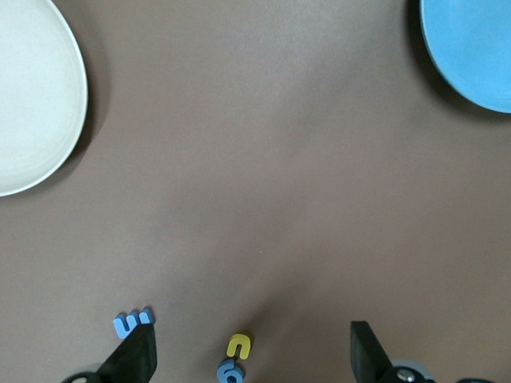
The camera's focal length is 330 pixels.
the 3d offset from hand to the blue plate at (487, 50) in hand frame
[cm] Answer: right by 21.1, up by 18.8, forward by 16.4
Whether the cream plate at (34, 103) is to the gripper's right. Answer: No.
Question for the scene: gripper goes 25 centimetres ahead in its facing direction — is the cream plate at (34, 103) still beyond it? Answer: No.
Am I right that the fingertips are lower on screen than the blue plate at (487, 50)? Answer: Yes.
